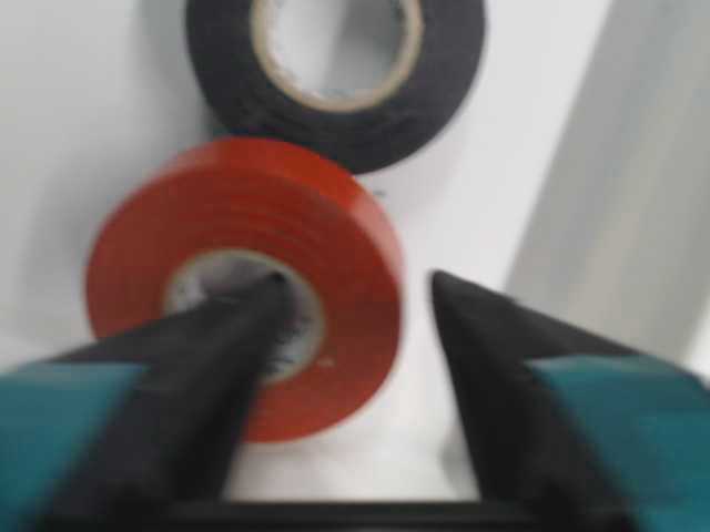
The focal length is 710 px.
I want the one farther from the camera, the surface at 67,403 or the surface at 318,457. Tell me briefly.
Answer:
The surface at 318,457 is the farther one.
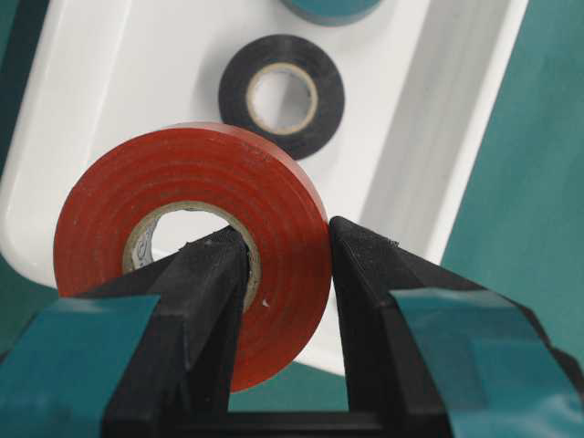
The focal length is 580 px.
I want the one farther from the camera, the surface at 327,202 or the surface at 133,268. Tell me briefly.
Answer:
The surface at 327,202 is the farther one.
